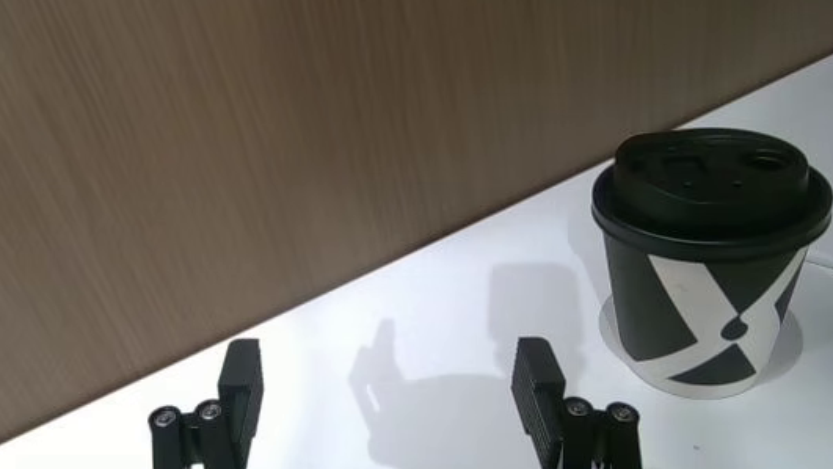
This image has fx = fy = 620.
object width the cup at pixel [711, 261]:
8.5 cm
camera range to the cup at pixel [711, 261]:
22.6 cm
